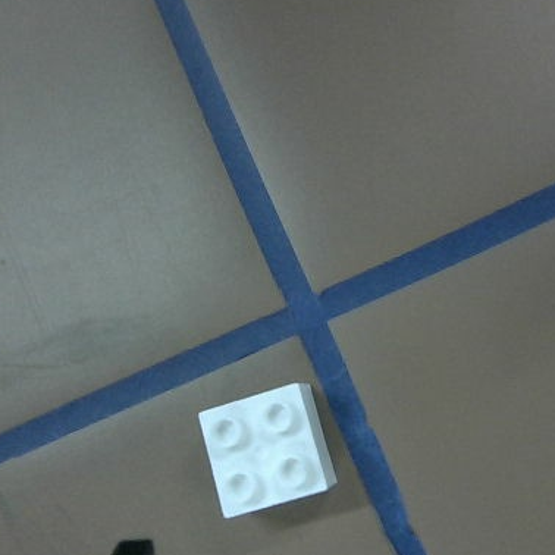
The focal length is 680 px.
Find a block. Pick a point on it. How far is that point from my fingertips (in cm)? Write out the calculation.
Where the fingertips would meet: pixel (358, 552), depth ≈ 16.0 cm
Block: pixel (265, 439), depth ≈ 19.7 cm
Forward = object depth - fingertip depth = 19.7 - 16.0 = 3.7 cm
Right of the fingertips ≈ -2.4 cm
Down from the fingertips ≈ -1.9 cm
Total distance = √(forward² + right² + down²) = √(3.7² + (-2.4)² + (-1.9)²) = 4.8 cm
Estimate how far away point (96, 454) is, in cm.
22.6
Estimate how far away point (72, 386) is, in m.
0.23
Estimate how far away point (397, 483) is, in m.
0.21
